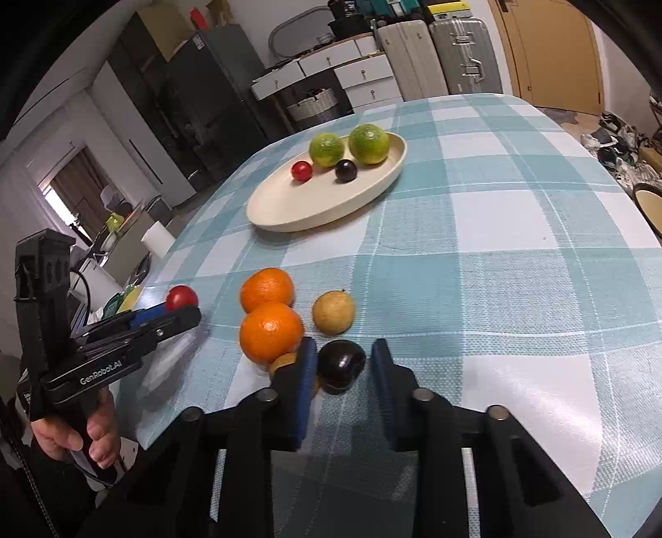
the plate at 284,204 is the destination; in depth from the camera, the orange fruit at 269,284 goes farther
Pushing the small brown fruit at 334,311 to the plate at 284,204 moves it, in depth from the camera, farther
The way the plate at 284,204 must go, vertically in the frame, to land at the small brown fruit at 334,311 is down.
